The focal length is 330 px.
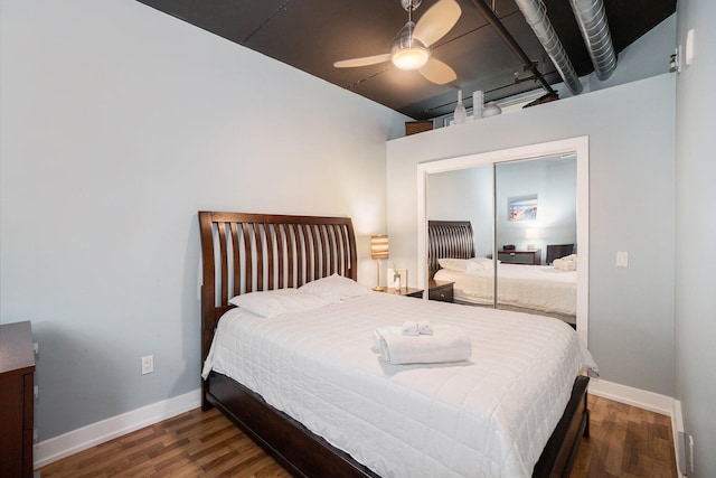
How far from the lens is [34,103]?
200 cm

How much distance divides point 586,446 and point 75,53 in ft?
13.5

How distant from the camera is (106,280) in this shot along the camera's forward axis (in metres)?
2.26

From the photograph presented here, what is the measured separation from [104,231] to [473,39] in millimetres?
3271

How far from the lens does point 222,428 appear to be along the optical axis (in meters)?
2.38

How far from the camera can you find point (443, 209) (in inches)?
157

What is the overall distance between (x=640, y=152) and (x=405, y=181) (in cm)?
228

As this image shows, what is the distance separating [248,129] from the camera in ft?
9.87

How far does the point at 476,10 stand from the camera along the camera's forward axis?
99.0 inches

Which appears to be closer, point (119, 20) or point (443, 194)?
point (119, 20)

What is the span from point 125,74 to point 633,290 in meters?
4.13

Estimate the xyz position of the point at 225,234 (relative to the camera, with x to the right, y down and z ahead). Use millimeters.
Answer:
(-1079, -36, 2715)

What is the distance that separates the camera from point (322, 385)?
5.35 ft

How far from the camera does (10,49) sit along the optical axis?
6.35ft

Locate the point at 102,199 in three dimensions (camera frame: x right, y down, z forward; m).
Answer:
(-1.71, -0.26, 2.24)

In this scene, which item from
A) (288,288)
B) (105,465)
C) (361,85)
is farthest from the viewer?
(361,85)

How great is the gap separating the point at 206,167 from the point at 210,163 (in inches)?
1.9

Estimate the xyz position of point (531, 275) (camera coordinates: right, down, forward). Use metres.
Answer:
(1.70, 0.36, 3.25)

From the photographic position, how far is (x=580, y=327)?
2.89 m

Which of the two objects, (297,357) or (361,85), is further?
(361,85)

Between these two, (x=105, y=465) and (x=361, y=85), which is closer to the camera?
(x=105, y=465)

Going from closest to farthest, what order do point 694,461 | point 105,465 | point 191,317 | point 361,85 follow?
1. point 694,461
2. point 105,465
3. point 191,317
4. point 361,85

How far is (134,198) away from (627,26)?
4.10m
